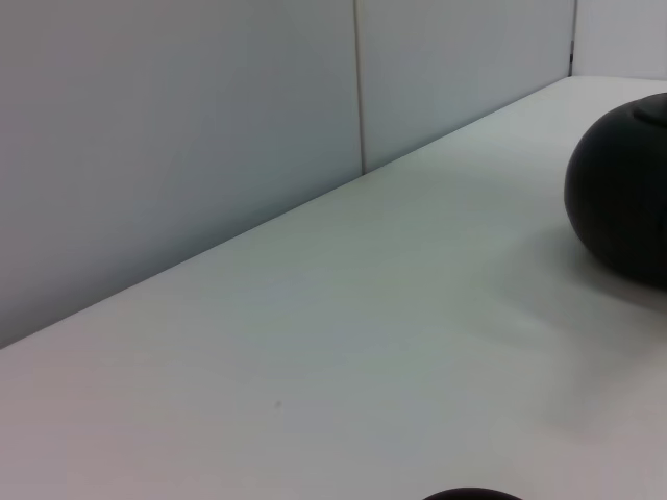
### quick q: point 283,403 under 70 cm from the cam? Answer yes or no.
yes

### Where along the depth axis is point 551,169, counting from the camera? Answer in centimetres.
51.6 cm

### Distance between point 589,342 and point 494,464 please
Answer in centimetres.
9.5 cm

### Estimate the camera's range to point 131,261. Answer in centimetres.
40.0 cm

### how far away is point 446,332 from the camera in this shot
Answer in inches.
12.6 in

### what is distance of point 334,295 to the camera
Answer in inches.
14.3 in

